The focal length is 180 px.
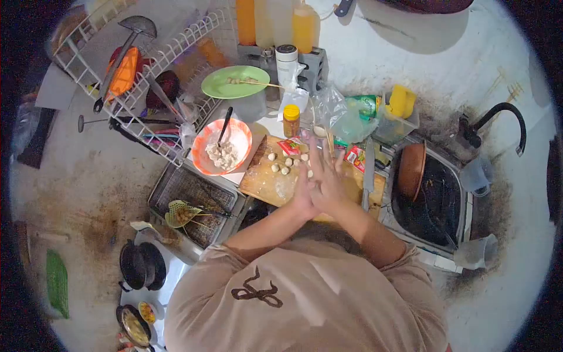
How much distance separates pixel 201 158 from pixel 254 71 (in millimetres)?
326

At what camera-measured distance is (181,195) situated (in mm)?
758

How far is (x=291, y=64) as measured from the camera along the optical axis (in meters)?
0.447

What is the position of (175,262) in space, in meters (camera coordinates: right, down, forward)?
(-0.451, 0.335, 0.579)

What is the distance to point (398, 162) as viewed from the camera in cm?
53.9

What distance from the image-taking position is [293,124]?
0.502 meters

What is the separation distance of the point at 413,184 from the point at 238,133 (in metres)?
0.591

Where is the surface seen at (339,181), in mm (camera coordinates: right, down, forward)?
(107, 2, 350)

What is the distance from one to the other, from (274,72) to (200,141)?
317 mm

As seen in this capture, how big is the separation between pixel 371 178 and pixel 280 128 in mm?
337

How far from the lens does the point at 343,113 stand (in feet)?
1.509

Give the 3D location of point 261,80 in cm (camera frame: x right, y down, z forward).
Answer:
(-7.7, -31.7, 50.2)

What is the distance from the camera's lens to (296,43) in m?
0.446

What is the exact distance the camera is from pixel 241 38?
1.548 feet

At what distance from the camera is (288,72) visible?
0.469 metres

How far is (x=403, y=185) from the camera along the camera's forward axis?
1.674 feet

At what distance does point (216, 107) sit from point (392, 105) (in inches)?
23.81
